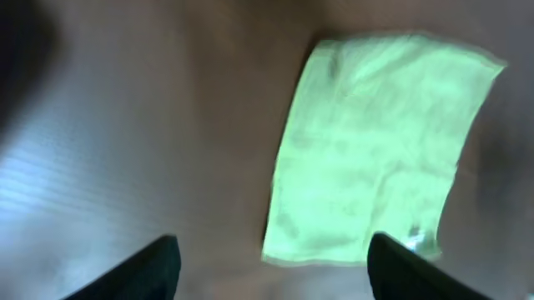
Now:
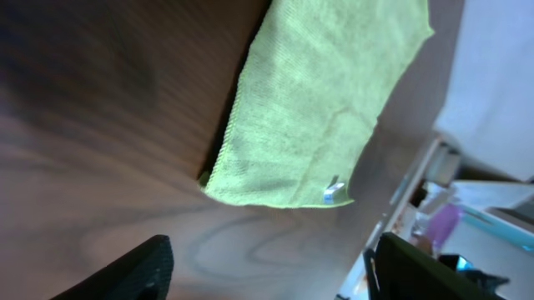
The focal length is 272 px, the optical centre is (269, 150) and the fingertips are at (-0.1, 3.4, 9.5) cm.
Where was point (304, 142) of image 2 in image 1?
[356, 206]
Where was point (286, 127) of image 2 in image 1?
[330, 198]
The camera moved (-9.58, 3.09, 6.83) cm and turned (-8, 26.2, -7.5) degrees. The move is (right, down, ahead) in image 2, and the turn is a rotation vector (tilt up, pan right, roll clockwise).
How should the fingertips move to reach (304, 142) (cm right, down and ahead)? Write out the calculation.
In image 1: (356, 206)
Lens distortion: small
Corrected for the turn = (356, 206) rotated by (8, -26.2, 7.5) degrees = (223, 168)
Shift in x = 223 - 304 = -81 px
Pixels from centre = 223 - 269 = -46 px
Depth = (focal length × move right - pixels from centre × move ahead) / shift = (272 × (-9.58) - (-46) × 6.83) / (-81) = (-2605.76 - (-314.18)) / (-81) = -2291.58 / (-81) = 28.3 cm
Right of the camera = (x - centre x) × depth / focal length = (304 - 269) × 28.3 / 272 = 3.6 cm
Down from the camera = (y - centre y) × depth / focal length = (142 - 150) × 28.3 / 272 = -0.8 cm
From the fingertips = (right, down, depth) - fingertips = (3.6, -0.8, 28.3) - (-0.1, 3.4, 9.5) = (3.7, -4.2, 18.8) cm
Between the fingers? no
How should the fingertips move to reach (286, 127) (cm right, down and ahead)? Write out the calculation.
In image 1: (330, 198)
Lens distortion: small
Corrected for the turn = (330, 198) rotated by (8, -26.2, 7.5) degrees = (199, 158)
Shift in x = 199 - 286 = -87 px
Pixels from centre = 199 - 269 = -70 px
Depth = (focal length × move right - pixels from centre × move ahead) / shift = (272 × (-9.58) - (-70) × 6.83) / (-87) = (-2605.76 - (-478.1)) / (-87) = -2127.66 / (-87) = 24.5 cm
Right of the camera = (x - centre x) × depth / focal length = (286 - 269) × 24.5 / 272 = 1.5 cm
Down from the camera = (y - centre y) × depth / focal length = (127 - 150) × 24.5 / 272 = -2.1 cm
From the fingertips = (right, down, depth) - fingertips = (1.5, -2.1, 24.5) - (-0.1, 3.4, 9.5) = (1.6, -5.5, 15.0) cm
Between the fingers? no
